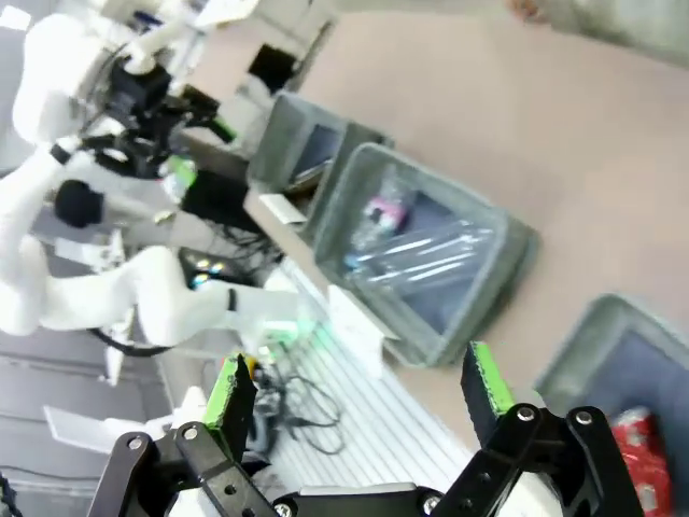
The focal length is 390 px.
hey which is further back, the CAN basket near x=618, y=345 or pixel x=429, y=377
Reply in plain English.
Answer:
Comparing how far the CAN basket near x=618, y=345 and pixel x=429, y=377 are from the camera, the farther is pixel x=429, y=377.
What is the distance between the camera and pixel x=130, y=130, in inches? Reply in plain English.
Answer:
The z-distance from the camera to pixel x=130, y=130 is 16.1 in.
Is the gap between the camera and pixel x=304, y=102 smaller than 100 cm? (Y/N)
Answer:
Y.
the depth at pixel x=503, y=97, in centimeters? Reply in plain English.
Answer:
Pixel x=503, y=97 has a depth from the camera of 52.2 cm.
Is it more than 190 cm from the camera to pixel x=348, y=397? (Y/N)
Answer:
N.
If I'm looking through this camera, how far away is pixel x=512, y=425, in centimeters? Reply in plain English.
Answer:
Relative to the camera, pixel x=512, y=425 sits at a depth of 9.1 cm.
